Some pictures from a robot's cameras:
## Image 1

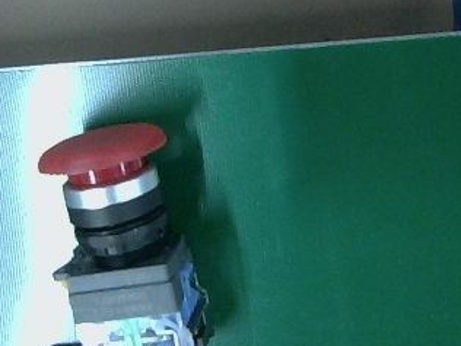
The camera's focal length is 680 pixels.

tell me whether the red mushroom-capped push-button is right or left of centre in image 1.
left

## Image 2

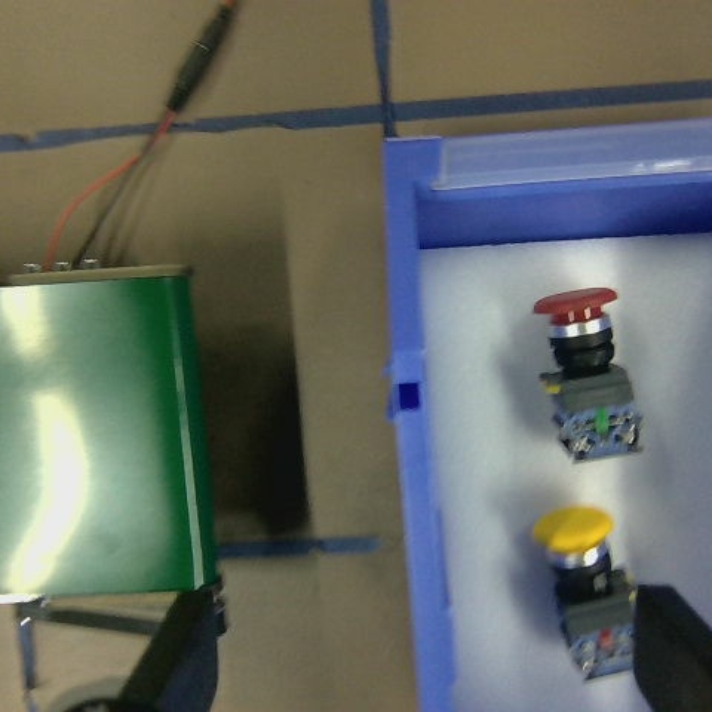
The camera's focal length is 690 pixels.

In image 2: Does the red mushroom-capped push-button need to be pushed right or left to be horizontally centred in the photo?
left

